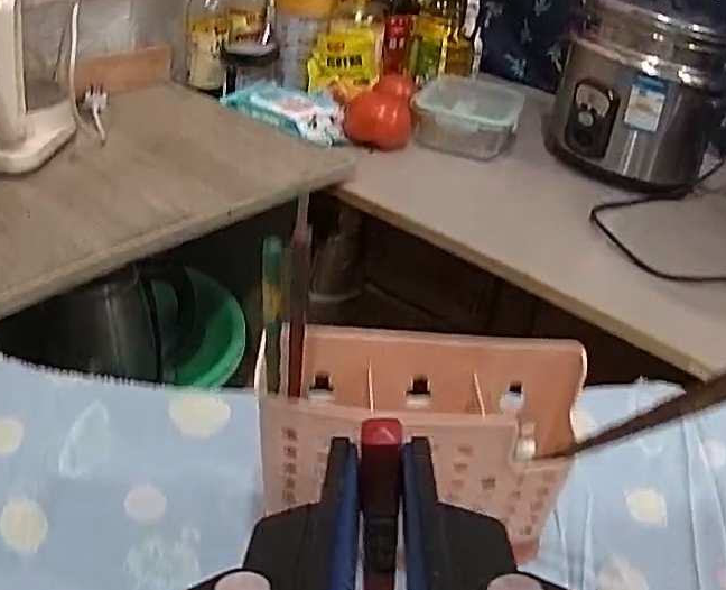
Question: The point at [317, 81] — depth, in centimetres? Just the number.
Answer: 101.6

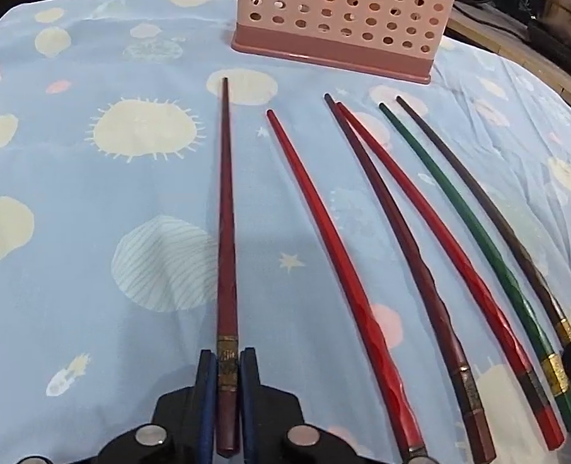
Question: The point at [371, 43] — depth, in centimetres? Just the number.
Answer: 30.2

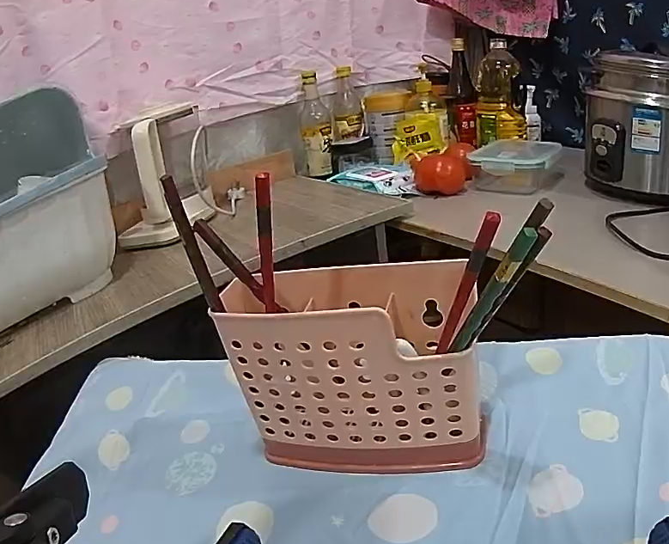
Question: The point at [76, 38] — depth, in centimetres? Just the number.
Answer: 81.0

